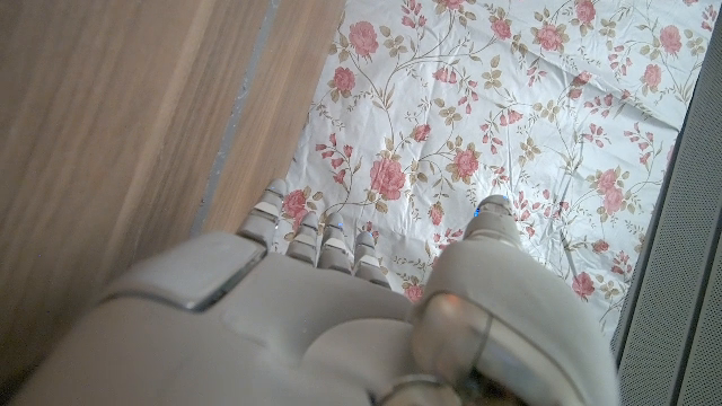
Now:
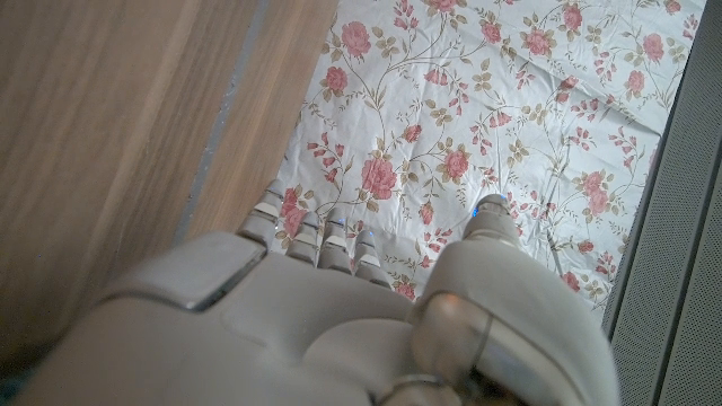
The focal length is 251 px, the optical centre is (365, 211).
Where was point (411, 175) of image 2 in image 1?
[420, 175]
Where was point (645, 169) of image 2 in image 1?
[663, 166]
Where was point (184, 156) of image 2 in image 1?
[197, 160]
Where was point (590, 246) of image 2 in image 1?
[605, 246]
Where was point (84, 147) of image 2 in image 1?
[100, 154]
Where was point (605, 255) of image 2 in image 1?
[621, 255]
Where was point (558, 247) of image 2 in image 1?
[572, 247]
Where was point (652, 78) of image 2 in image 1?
[669, 71]
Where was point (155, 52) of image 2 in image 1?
[169, 57]
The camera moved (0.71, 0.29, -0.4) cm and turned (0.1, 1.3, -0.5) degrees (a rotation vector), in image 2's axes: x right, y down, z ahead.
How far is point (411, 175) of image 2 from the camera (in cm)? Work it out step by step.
Same point in image 1: (420, 175)
Lens distortion: small
With the camera's turn undone = (420, 175) rotated by (-0.1, -1.3, 0.5) degrees = (414, 176)
Shift in x = 414 - 411 = 3 px, too small to triangulate
Depth by eye: about 56.1 cm
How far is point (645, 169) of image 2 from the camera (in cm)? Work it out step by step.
Same point in image 1: (663, 166)
Lens distortion: small
With the camera's turn undone = (663, 166) rotated by (-0.1, -1.3, 0.5) degrees = (650, 170)
Shift in x = 650 - 645 = 5 px, too small to triangulate
Depth by eye: about 63.7 cm
